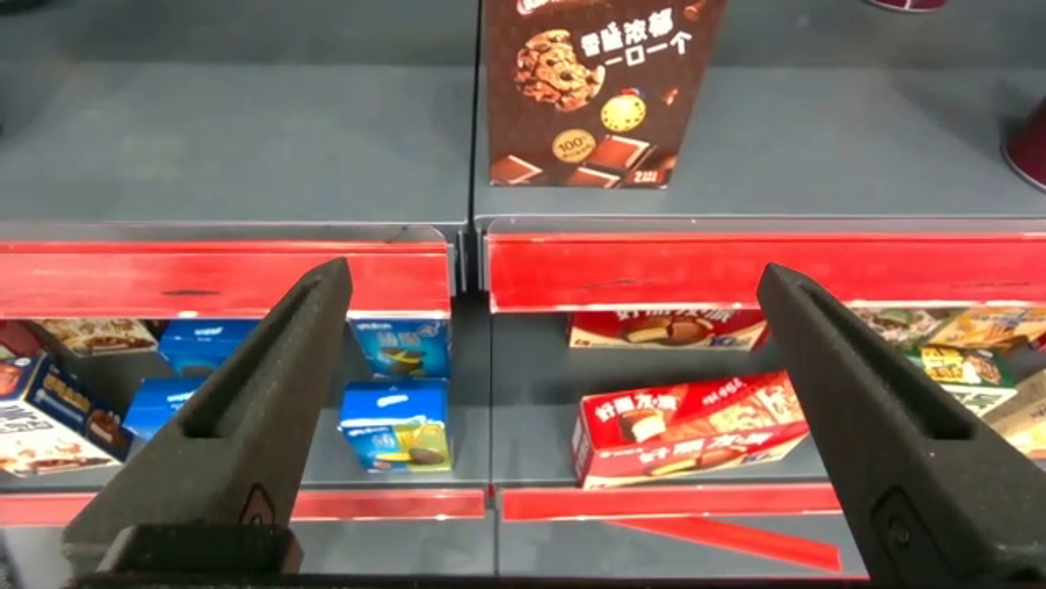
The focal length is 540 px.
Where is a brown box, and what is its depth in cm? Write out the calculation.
Pixel: (597, 62)
Edge pixels: (489, 94), (697, 94)
Span in the image = 697 - 489 = 208 px
Physical span ≈ 9.0 cm
Distance from the camera = focal length × physical span / span in the image = 540 × 9.0 / 208 = 23.4 cm
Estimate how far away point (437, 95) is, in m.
0.323
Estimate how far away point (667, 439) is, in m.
0.503
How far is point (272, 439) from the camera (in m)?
0.084
